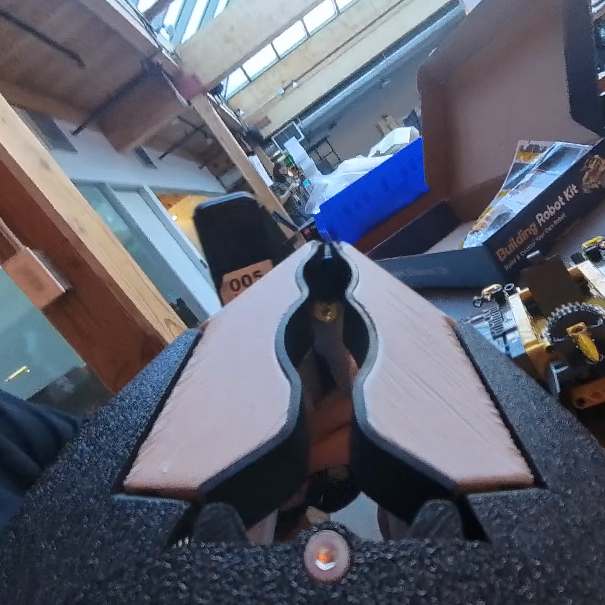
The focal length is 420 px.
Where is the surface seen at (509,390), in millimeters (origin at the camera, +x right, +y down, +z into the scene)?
(40, 16, 78)

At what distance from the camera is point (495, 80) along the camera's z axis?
63.3 cm

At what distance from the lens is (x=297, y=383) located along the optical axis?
3.21 inches

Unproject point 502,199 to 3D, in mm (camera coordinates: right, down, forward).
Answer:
(297, -153, 595)

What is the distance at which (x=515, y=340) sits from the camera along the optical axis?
0.805 feet

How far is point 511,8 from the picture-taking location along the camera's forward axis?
563 mm

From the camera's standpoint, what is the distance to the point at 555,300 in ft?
0.806

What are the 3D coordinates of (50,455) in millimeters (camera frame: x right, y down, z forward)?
(-210, 128, 382)

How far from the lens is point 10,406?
1.272ft

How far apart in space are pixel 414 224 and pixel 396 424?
724mm

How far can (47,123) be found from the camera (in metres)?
4.309

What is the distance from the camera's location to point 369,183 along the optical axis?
0.827 metres

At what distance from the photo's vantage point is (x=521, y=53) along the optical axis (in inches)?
22.49

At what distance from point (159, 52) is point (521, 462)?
5.387 m
